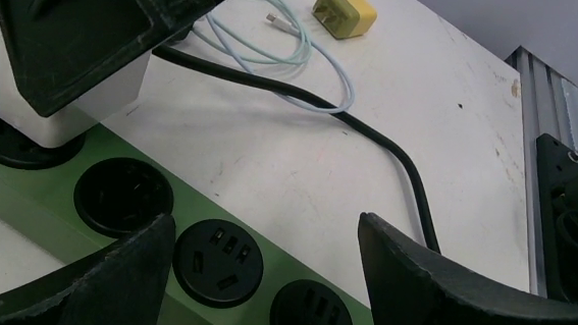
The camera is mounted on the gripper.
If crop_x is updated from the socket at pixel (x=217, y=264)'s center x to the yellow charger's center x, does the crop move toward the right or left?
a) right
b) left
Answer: a
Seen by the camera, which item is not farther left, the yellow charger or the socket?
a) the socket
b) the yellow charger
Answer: b
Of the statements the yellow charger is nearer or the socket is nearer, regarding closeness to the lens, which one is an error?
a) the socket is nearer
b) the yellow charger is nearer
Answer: b
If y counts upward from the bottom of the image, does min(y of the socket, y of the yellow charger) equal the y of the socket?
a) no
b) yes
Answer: b
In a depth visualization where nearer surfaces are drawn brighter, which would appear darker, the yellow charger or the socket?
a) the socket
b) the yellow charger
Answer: b
